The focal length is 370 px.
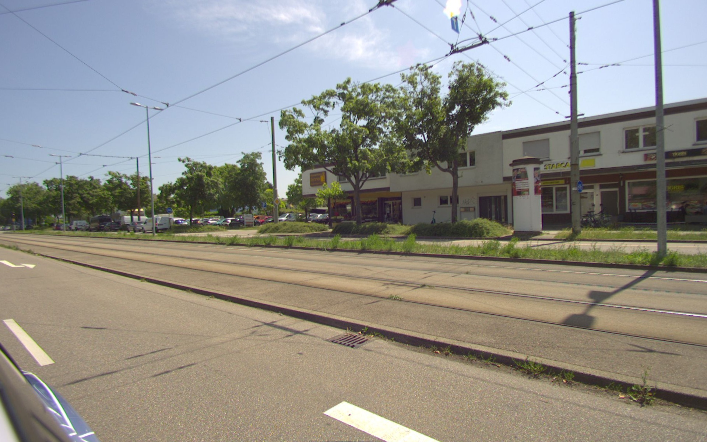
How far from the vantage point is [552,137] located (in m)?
24.8

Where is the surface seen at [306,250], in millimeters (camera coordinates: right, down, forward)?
(-1763, 1256, 15615)

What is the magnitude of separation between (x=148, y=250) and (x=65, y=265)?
5302 mm

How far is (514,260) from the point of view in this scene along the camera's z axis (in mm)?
10077

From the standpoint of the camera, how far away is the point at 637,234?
1720cm

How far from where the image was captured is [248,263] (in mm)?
12185

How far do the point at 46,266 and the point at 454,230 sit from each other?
1936 cm

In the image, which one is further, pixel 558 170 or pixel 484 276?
pixel 558 170

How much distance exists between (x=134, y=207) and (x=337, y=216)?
132 ft

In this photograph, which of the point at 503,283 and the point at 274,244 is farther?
the point at 274,244

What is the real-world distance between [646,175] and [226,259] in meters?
25.7

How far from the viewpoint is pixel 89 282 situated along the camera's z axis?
9.82 meters

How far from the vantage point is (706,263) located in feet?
25.4

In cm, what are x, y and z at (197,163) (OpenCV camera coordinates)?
(-1950, -709, 4756)

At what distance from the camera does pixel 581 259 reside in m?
9.20

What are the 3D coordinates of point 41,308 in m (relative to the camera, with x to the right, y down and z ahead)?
(-5.62, 1.58, 6.73)

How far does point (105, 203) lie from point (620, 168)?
73.0 metres

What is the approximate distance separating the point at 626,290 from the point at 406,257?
6.41 m

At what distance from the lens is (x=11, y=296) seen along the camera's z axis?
7.97 meters

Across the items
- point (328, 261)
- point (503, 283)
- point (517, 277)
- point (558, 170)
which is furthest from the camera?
point (558, 170)

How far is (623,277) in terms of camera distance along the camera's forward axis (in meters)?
7.60

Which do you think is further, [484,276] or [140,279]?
[140,279]

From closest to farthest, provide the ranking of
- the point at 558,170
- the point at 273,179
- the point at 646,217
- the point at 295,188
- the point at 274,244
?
the point at 274,244
the point at 646,217
the point at 558,170
the point at 273,179
the point at 295,188
